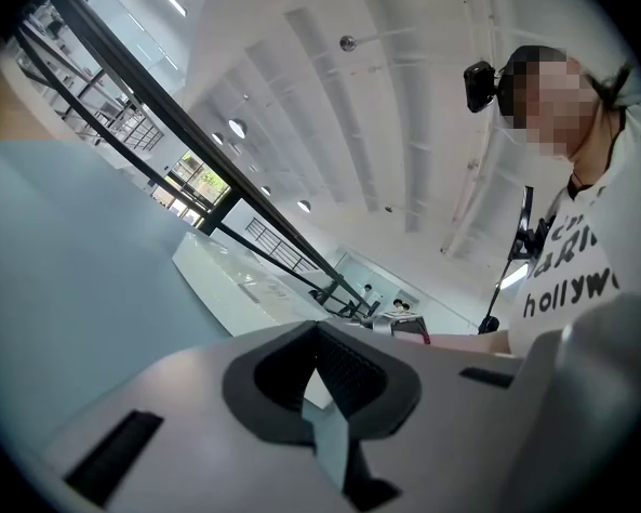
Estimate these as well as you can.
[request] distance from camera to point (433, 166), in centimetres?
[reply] Looks like 245.9 centimetres.
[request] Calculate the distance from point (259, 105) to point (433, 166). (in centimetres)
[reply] Roughly 455.0 centimetres in a straight line.
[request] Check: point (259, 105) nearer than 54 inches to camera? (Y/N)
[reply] N
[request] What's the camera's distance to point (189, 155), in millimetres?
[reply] It's roughly 4815 millimetres from the lens.
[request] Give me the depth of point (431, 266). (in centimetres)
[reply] Roughly 422.0 centimetres from the viewpoint.
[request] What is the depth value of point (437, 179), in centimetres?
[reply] 264.7 centimetres from the camera.
